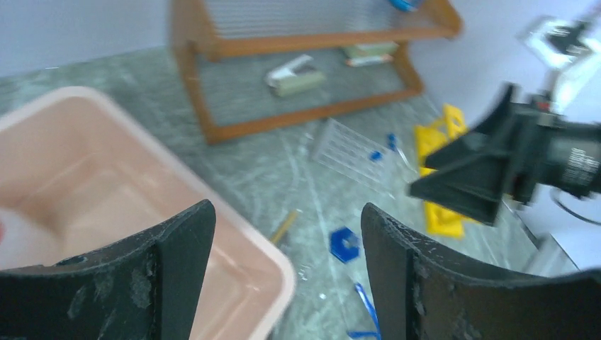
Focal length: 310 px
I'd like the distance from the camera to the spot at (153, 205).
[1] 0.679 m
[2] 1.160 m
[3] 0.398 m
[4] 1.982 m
3
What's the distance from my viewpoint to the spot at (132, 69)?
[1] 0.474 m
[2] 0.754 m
1
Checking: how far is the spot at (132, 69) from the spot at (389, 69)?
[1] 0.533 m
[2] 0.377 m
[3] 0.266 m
1
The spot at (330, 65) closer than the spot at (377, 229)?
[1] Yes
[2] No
2
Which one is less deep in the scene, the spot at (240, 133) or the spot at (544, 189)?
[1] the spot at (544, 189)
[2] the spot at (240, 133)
2
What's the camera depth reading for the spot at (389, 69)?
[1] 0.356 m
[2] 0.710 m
2
